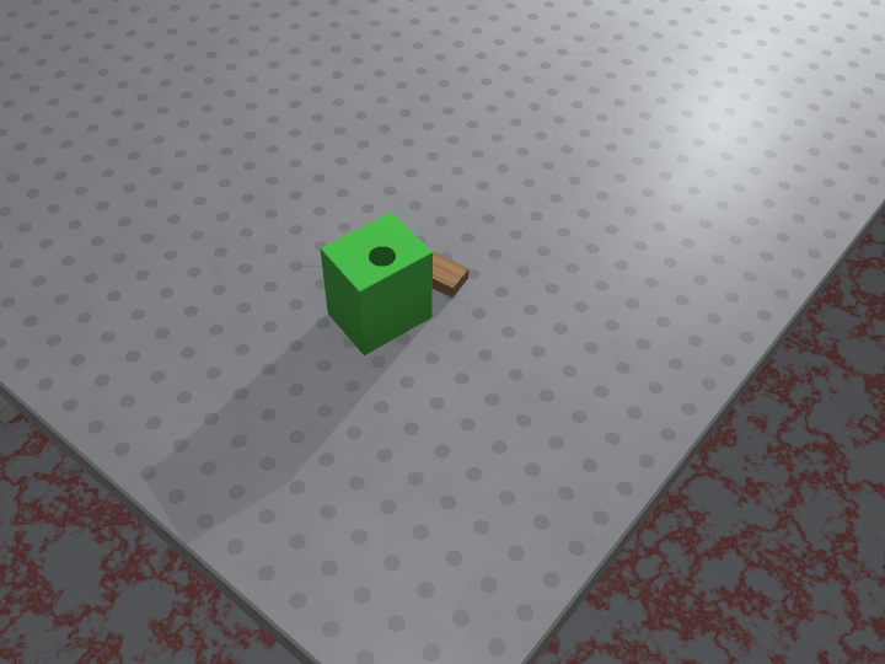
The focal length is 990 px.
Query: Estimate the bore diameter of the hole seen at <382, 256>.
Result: about 1.9 cm
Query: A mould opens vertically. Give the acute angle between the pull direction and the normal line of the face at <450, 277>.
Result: about 1 deg
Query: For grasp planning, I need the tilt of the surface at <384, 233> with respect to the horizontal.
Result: about 0 deg
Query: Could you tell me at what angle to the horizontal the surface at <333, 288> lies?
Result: about 90 deg
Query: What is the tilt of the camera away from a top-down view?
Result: about 38 deg
